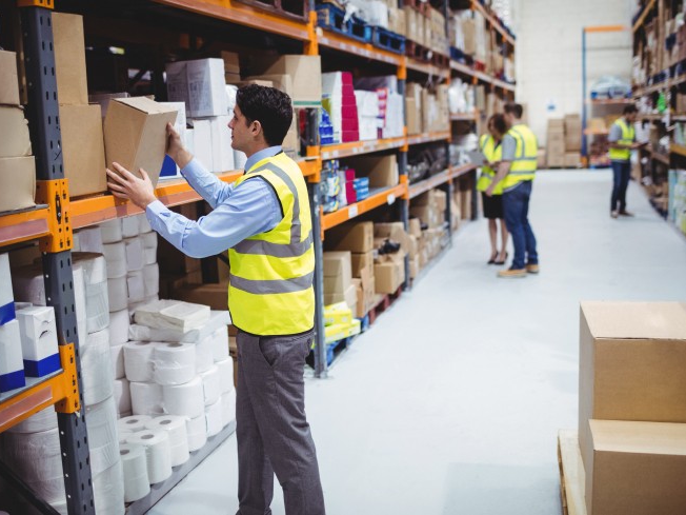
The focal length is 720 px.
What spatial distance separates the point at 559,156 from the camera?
2075cm

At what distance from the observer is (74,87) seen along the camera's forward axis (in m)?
2.46

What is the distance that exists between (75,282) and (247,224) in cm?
66

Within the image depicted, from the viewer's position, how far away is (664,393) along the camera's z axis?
249cm

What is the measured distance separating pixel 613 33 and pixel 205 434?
20.2 m

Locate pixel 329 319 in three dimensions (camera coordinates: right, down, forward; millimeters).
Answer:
(-93, 436, 5019)

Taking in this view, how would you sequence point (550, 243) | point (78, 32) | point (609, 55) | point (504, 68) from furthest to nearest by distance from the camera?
point (609, 55)
point (504, 68)
point (550, 243)
point (78, 32)

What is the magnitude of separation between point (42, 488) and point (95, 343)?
563mm

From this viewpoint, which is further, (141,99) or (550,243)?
(550,243)

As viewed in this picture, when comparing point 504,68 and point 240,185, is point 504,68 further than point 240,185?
Yes

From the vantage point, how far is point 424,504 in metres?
3.17

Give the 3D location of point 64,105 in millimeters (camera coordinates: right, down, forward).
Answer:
(-943, -513, 2415)

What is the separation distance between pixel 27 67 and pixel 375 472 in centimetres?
236

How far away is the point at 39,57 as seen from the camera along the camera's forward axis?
2.23 metres

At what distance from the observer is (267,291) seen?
265 cm

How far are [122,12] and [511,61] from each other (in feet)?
47.6

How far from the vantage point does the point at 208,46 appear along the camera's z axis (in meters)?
4.70

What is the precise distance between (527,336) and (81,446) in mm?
3877

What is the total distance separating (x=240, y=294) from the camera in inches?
107

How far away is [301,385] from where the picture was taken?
2.75 metres

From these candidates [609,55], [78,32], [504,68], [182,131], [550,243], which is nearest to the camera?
[78,32]

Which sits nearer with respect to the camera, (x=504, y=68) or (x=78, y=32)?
(x=78, y=32)

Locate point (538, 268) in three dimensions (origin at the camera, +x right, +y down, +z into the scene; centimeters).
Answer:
(215, 12, 789)
